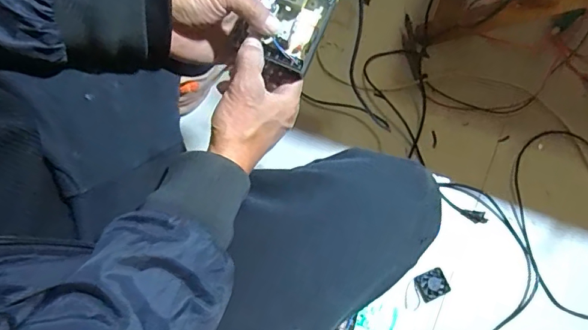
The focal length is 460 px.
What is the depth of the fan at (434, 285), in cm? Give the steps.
Opposite edges: (416, 293), (446, 278)
Actual size ≈ 6.1 cm
Size in pixels = sqrt((446 - 416)^2 + (293 - 278)^2) = 34 px
Distance from the camera = focal length * actual size / size in pixels = 460 * 6.1 / 34 = 82.5 cm
